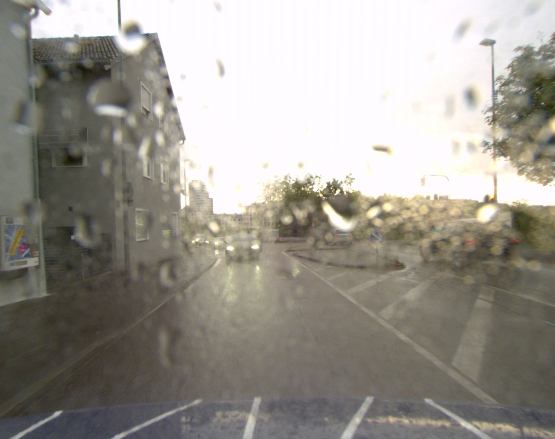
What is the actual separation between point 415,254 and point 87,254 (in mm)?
14895

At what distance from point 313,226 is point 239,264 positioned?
1598 inches

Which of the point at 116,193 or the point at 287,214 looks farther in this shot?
the point at 287,214

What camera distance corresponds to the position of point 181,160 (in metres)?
20.3

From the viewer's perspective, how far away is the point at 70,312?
6415mm

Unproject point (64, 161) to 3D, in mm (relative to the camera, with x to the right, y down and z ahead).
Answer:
(-7521, -2020, 11242)

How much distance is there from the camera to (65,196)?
36.7 ft

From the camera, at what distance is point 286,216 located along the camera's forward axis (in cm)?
6515

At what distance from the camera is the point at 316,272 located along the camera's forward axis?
12.3 metres

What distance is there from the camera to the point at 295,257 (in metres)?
19.2

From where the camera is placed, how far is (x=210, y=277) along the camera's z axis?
39.0 feet

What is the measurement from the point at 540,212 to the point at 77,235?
26.3 m

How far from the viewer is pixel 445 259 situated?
12.2 metres

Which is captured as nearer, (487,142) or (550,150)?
(550,150)

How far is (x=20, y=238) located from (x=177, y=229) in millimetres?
12976

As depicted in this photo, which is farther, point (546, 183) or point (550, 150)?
point (546, 183)

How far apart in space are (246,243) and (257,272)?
5.79 m

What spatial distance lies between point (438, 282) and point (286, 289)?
13.8 feet

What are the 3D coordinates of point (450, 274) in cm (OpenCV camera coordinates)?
(527, 172, 1056)

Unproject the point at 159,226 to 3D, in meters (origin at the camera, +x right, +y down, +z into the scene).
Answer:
(-5.84, 0.37, 15.85)

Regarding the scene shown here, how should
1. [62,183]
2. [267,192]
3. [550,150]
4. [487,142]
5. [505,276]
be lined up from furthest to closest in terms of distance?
[267,192] > [487,142] > [550,150] > [62,183] > [505,276]

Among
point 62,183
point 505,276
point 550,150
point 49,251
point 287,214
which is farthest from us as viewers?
point 287,214

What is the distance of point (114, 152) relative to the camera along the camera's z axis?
449 inches
